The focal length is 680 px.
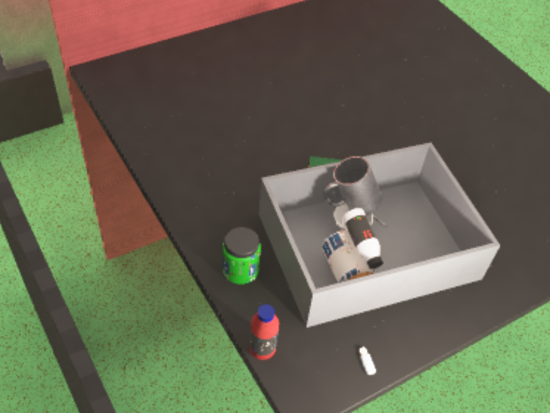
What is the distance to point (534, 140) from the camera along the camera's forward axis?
171.9 cm

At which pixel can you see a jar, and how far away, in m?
(241, 255), 1.305 m

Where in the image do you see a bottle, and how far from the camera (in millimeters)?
[363,238], 1326 millimeters

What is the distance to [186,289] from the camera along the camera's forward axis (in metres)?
2.381

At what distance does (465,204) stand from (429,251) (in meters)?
0.130

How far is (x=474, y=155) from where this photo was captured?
167.0 centimetres

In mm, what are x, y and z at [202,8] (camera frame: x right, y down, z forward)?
(-198, -546, 1880)

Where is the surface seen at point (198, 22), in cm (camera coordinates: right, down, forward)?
(-21.4, -51.3, 190.8)

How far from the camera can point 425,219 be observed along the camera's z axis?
152.2 cm

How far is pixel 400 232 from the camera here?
1.492 m

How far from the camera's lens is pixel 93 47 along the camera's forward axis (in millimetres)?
1787

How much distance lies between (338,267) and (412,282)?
148mm

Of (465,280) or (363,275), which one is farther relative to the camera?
(465,280)

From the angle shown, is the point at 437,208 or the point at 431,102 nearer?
the point at 437,208

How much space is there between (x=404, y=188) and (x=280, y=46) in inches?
23.28

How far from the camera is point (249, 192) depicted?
1.544 metres

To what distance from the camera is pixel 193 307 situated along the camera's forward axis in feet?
7.665

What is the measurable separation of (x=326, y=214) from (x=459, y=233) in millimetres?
291

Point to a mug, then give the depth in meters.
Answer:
[359, 191], 1.397 meters

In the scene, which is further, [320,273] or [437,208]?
[437,208]
